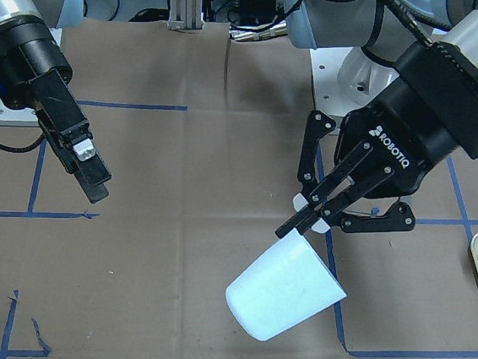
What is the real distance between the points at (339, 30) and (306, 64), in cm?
20.1
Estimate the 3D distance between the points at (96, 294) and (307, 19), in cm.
54.2
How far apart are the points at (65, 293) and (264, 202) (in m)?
0.359
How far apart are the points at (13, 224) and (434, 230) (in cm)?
69.3
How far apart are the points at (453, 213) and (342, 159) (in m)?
0.602
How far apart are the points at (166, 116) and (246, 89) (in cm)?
16.2
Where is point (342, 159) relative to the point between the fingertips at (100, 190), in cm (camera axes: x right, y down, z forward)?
21.9, -1.0, -11.6
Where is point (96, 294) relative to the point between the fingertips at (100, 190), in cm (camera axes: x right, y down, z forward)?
-7.2, 11.9, 30.7
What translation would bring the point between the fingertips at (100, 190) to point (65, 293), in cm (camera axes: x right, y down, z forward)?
-11.9, 11.7, 30.4
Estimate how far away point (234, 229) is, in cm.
96.4
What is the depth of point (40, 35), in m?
0.554
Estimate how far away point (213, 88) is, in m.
1.119
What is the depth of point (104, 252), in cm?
93.2
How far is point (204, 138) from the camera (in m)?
1.052
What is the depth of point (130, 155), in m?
1.029
